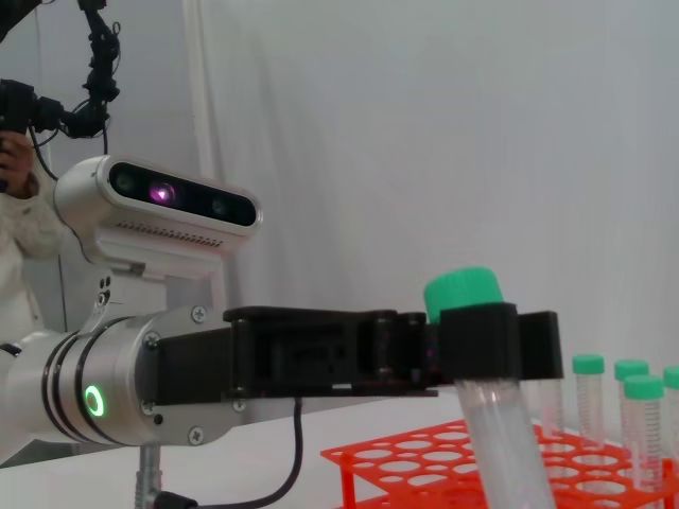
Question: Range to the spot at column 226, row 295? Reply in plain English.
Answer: The depth of the spot at column 226, row 295 is 162.1 centimetres.

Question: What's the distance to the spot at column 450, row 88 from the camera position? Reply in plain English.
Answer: Along the camera's viewing axis, the spot at column 450, row 88 is 86.6 centimetres out.

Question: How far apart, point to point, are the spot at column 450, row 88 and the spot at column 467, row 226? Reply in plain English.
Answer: As the crow flies, the spot at column 450, row 88 to the spot at column 467, row 226 is 18.8 centimetres.

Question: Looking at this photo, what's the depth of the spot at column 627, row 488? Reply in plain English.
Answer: In this image, the depth of the spot at column 627, row 488 is roughly 38.4 centimetres.

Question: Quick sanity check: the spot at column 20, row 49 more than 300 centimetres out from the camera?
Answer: no

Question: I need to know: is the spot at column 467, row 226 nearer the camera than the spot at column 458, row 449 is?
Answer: no

